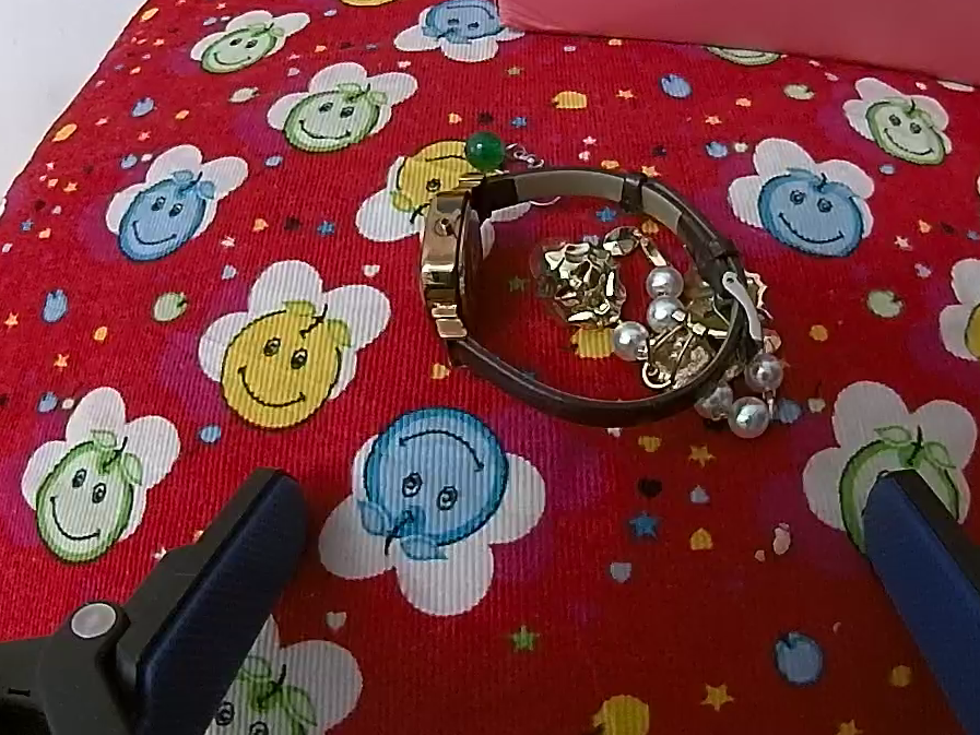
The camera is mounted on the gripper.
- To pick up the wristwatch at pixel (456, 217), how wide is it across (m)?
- approximately 0.062 meters
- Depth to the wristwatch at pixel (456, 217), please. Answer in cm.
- approximately 13.0 centimeters
